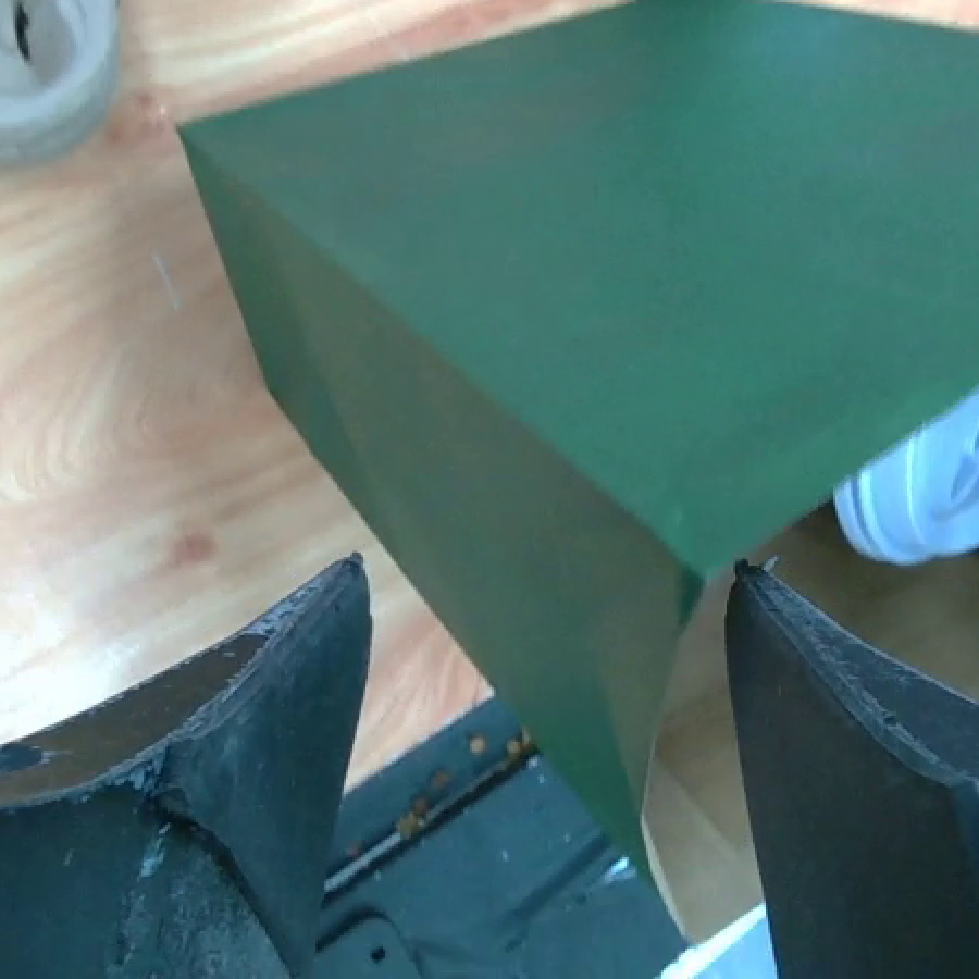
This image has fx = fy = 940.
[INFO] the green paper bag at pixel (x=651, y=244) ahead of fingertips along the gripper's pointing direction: 6.4cm.
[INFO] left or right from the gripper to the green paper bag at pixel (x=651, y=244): Right.
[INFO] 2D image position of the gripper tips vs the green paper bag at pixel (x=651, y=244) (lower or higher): Lower.
